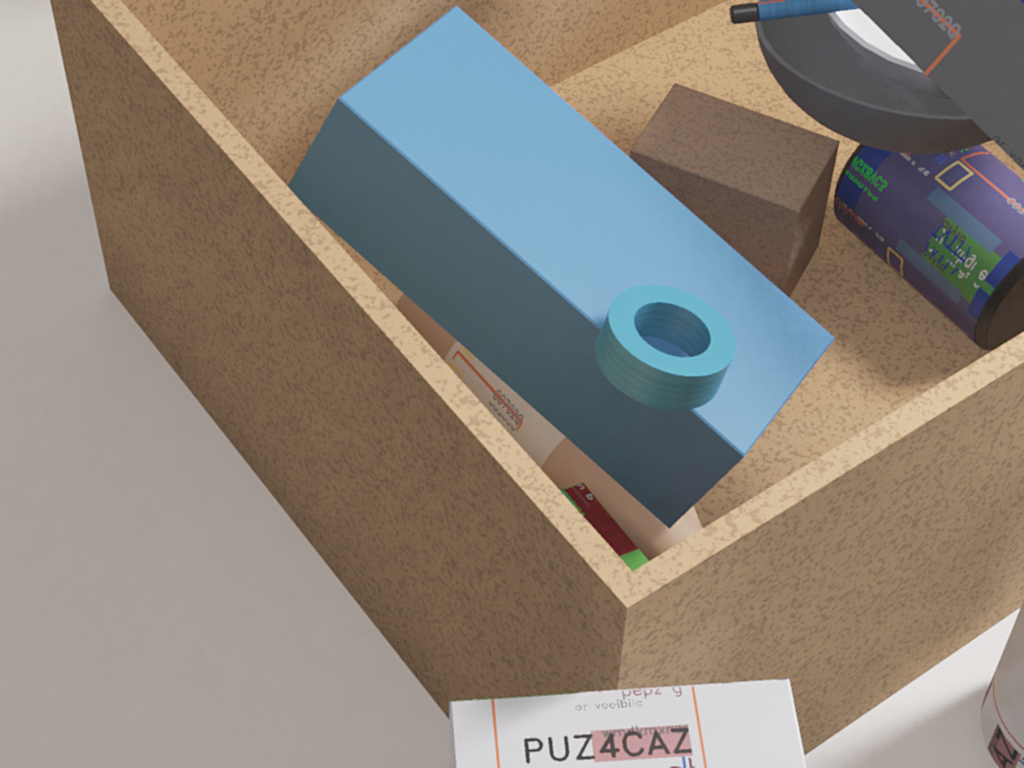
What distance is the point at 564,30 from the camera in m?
1.075

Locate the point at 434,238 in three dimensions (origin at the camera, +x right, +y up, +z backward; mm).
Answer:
(-32, 60, -833)

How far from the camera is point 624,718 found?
2.159 ft

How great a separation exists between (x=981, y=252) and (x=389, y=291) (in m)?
0.289

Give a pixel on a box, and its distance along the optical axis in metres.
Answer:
[743, 177], 0.953 metres

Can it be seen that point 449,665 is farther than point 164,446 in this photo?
No

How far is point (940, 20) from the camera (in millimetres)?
835

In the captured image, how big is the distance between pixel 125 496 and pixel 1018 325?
43.4 centimetres

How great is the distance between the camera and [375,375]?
734mm

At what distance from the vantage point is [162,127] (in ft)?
2.659

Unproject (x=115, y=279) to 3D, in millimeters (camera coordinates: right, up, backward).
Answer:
(-195, 51, -988)

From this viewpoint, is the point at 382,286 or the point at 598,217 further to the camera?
the point at 382,286

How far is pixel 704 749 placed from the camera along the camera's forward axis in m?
0.652

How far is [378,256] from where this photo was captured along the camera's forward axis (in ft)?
2.811

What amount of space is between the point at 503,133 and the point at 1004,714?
0.318 metres

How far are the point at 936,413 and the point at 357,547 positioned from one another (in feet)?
0.903

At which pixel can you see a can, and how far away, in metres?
(944, 231), 0.954 metres

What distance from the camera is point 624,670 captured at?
66.9 cm

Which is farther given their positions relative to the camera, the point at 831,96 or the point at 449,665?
the point at 831,96
